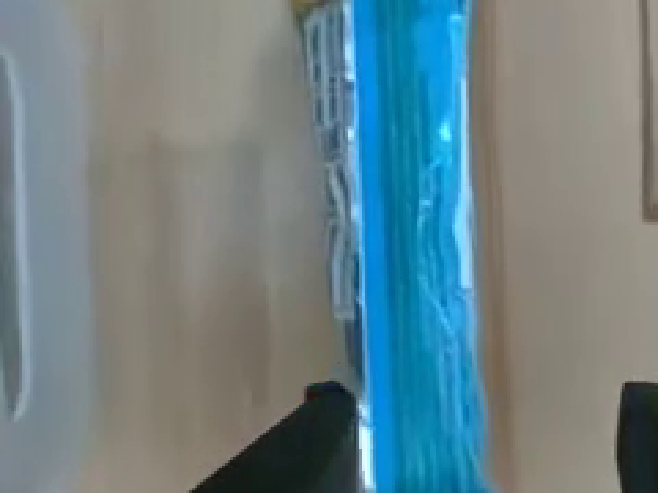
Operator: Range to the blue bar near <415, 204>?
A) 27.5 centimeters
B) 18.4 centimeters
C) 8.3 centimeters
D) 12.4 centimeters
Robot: B)
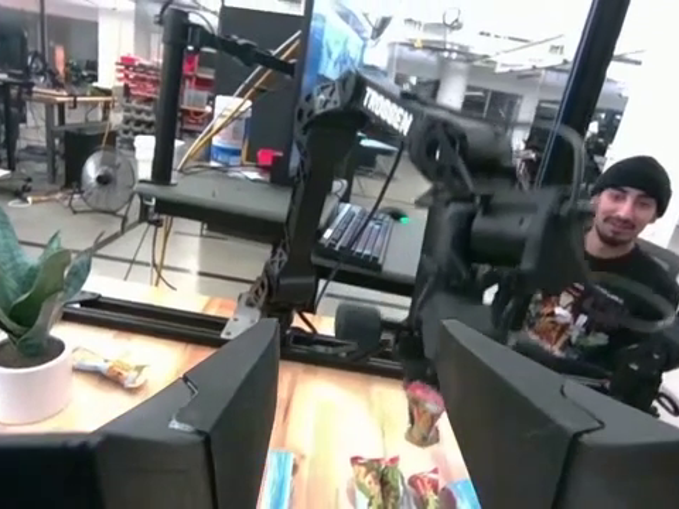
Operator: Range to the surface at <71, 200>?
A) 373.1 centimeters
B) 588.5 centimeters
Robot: A)
